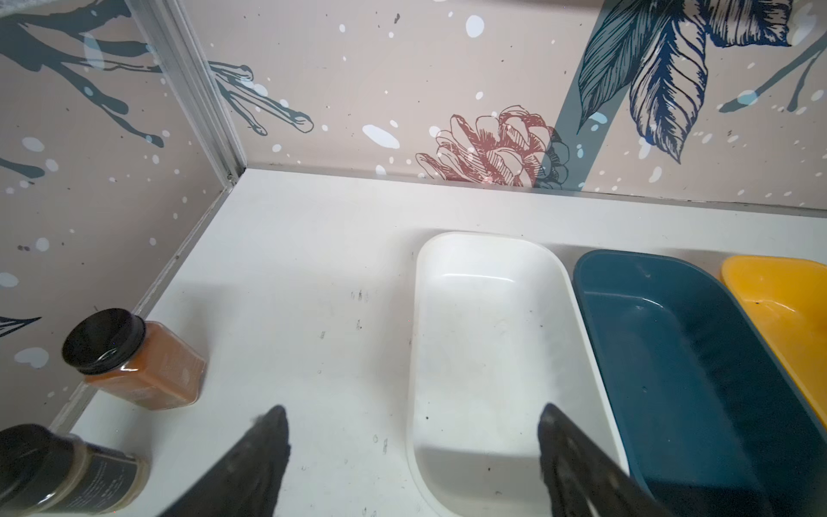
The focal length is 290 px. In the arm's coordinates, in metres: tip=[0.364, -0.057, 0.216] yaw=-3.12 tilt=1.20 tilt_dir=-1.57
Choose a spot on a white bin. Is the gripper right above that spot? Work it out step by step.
White bin: at (501, 354)
Spot straight below the gripper: (396, 485)
Gap right in the picture ~ 0.110 m
Gap up in the picture ~ 0.108 m
Picture right, in the arm's axes = (cos(yaw), sin(yaw)) = (cos(-3.12), sin(-3.12)) = (-1.000, -0.022)
Picture up, in the arm's axes = (-sin(yaw), cos(yaw)) = (0.022, -1.000)
Move = gap right * picture right + gap up * picture up = 0.110 * (-1.000, -0.022) + 0.108 * (0.022, -1.000) = (-0.108, -0.110) m
Target = tip + move = (0.364, -0.057) + (-0.108, -0.110) = (0.256, -0.167) m
Length of the move = sqrt((-0.108)**2 + (-0.110)**2) = 0.154 m
Lined up (within 0.02 m)? 0.154 >= 0.02, so no
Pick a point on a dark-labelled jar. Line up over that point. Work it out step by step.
Dark-labelled jar: at (70, 476)
Spot straight below the gripper: (396, 485)
Gap right in the picture ~ -0.208 m
Gap up in the picture ~ -0.003 m
Picture right, in the arm's axes = (cos(yaw), sin(yaw)) = (cos(-3.12), sin(-3.12)) = (-1.000, -0.022)
Picture up, in the arm's axes = (-sin(yaw), cos(yaw)) = (0.022, -1.000)
Move = gap right * picture right + gap up * picture up = -0.208 * (-1.000, -0.022) + (-0.003) * (0.022, -1.000) = (0.208, 0.008) m
Target = tip + move = (0.364, -0.057) + (0.208, 0.008) = (0.572, -0.049) m
Length of the move = sqrt(0.208**2 + 0.008**2) = 0.208 m
Already lined up (within 0.02 m)? 0.208 >= 0.02, so no
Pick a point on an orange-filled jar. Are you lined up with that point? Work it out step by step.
Orange-filled jar: at (136, 361)
Spot straight below the gripper: (396, 485)
Gap right in the picture ~ -0.198 m
Gap up in the picture ~ 0.061 m
Picture right, in the arm's axes = (cos(yaw), sin(yaw)) = (cos(-3.12), sin(-3.12)) = (-1.000, -0.022)
Picture up, in the arm's axes = (-sin(yaw), cos(yaw)) = (0.022, -1.000)
Move = gap right * picture right + gap up * picture up = -0.198 * (-1.000, -0.022) + 0.061 * (0.022, -1.000) = (0.199, -0.057) m
Target = tip + move = (0.364, -0.057) + (0.199, -0.057) = (0.563, -0.114) m
Length of the move = sqrt(0.199**2 + (-0.057)**2) = 0.207 m
Lined up (within 0.02 m)? 0.207 >= 0.02, so no
